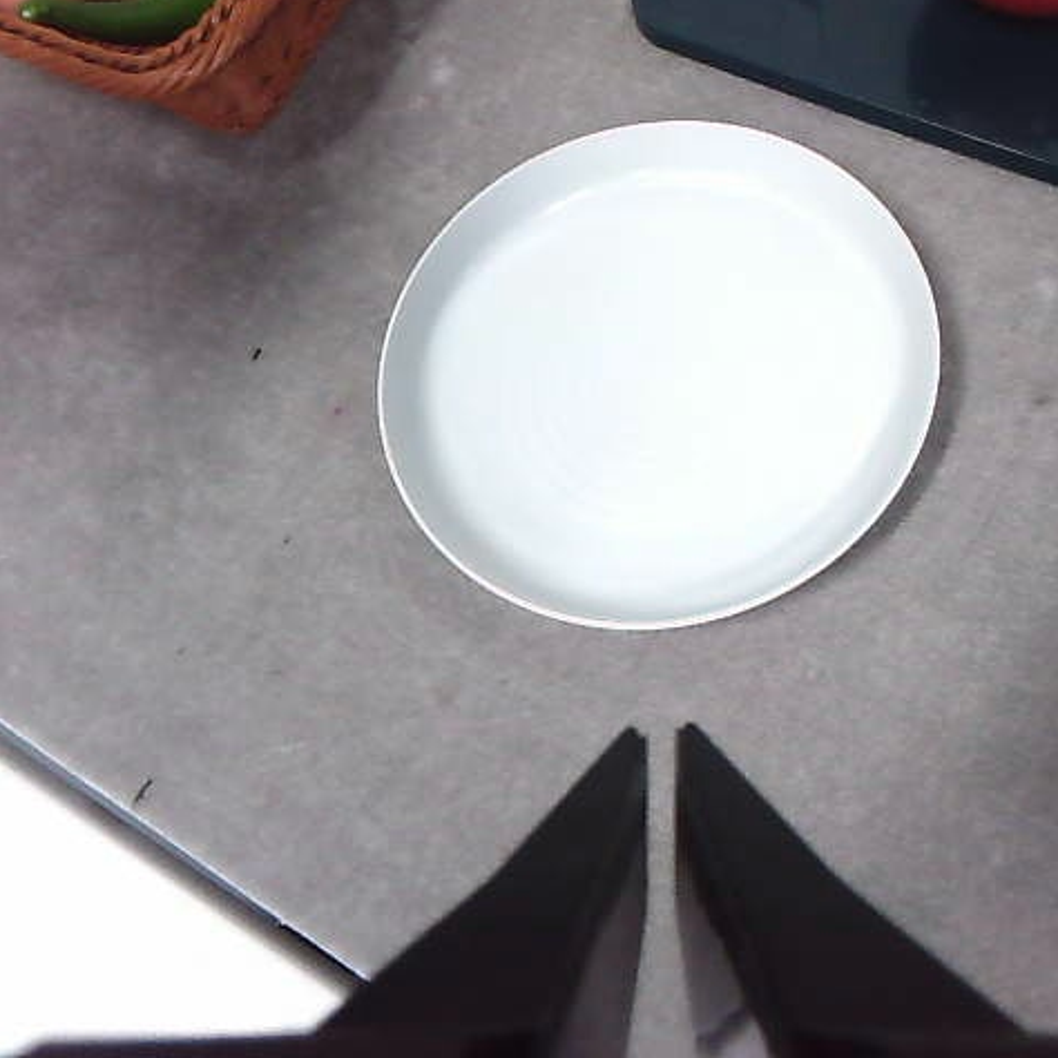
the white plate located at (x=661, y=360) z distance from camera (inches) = 13.7
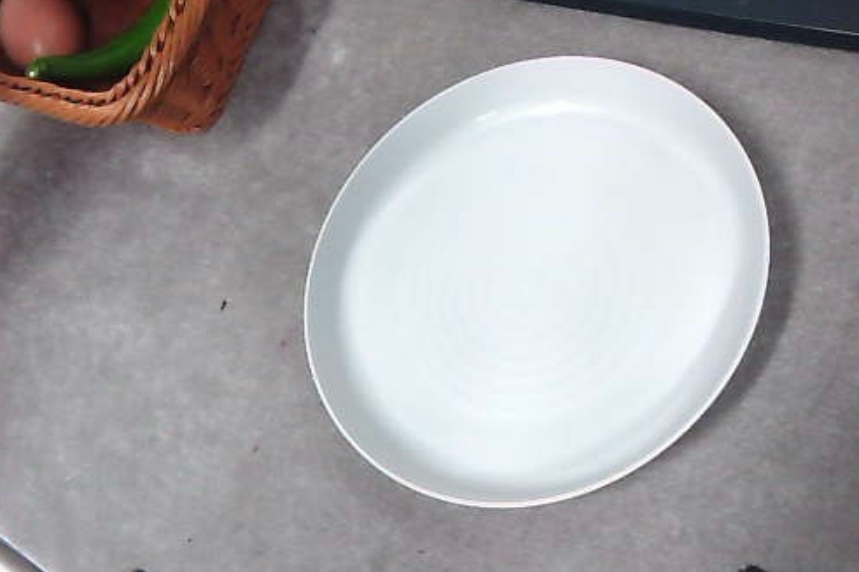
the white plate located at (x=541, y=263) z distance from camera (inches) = 12.6
